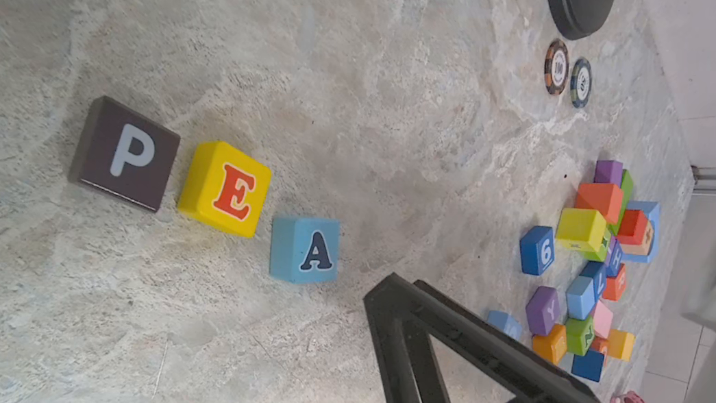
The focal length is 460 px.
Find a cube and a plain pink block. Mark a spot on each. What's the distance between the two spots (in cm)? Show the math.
Cube: pixel (303, 242), depth ≈ 21.2 cm
Plain pink block: pixel (600, 308), depth ≈ 49.3 cm
Offset in the image plane ≈ 32.7 cm
Depth offset = 49.3 - 21.2 = 28.1 cm
Distance = sqrt(offset in the image plane^2 + depth offset^2) = sqrt(32.7^2 + 28.1^2) = 43.1 cm
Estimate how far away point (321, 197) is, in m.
0.238
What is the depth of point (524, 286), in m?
0.401
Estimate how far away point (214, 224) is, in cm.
18.5
